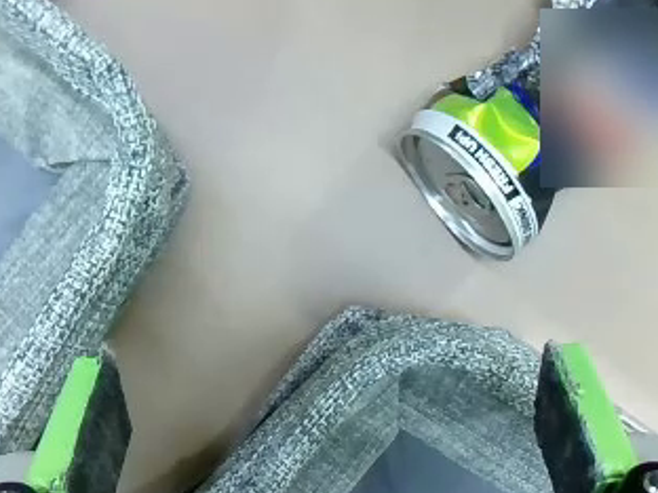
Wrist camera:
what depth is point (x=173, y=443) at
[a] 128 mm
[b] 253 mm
[b]

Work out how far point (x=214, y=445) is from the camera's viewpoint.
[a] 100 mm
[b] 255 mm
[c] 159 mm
[b]

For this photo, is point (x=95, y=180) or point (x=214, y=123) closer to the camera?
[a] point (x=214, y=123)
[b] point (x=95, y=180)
[b]

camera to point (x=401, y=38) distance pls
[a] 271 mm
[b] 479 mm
[a]

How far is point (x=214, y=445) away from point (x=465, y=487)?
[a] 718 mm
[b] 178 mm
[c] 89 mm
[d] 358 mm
[c]

